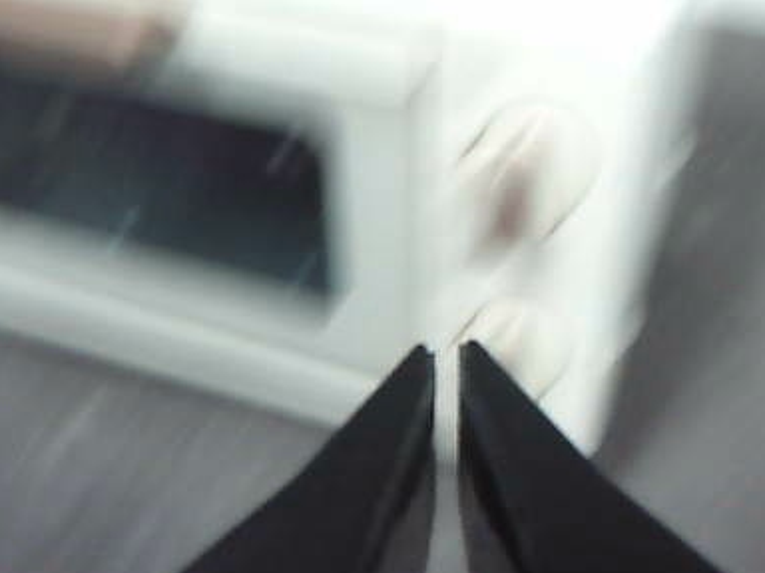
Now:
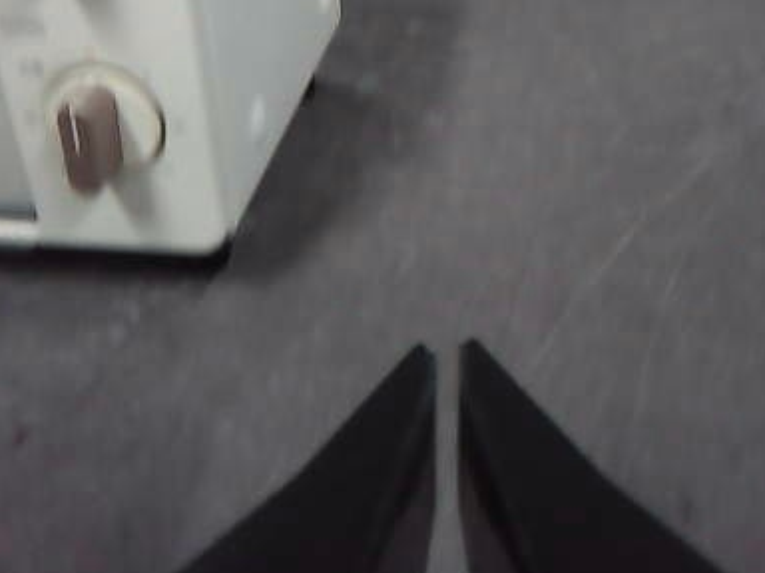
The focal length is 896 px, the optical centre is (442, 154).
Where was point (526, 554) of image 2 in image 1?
on the gripper
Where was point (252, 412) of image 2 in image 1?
out of view
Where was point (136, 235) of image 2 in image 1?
hidden
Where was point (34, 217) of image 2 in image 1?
hidden
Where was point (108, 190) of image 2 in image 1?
hidden
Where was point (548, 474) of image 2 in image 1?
on the gripper
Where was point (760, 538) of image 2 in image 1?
out of view
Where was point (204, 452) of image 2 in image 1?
out of view
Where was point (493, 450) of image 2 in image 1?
on the gripper
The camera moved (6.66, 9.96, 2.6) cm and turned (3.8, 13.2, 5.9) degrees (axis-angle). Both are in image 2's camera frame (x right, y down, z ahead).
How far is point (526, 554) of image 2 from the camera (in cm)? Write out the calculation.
In image 1: it moves with the camera, so can't triangulate
Depth by eye ≈ 7.2 cm
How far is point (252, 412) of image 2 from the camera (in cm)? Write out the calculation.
In image 1: out of view, so can't triangulate
Depth by eye ≈ 28.2 cm
